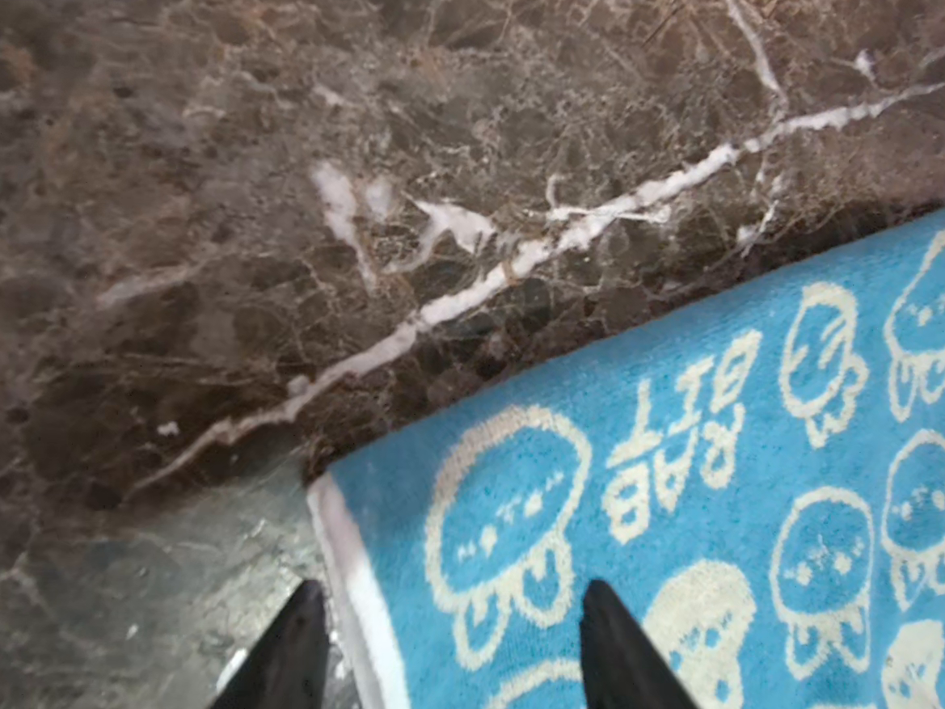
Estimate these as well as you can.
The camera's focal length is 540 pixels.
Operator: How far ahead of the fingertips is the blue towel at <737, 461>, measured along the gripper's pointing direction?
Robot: 2.6 in
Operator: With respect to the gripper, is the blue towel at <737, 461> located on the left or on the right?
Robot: right
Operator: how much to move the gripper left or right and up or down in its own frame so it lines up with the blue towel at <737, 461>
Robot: right 3.6 in / down 1.1 in
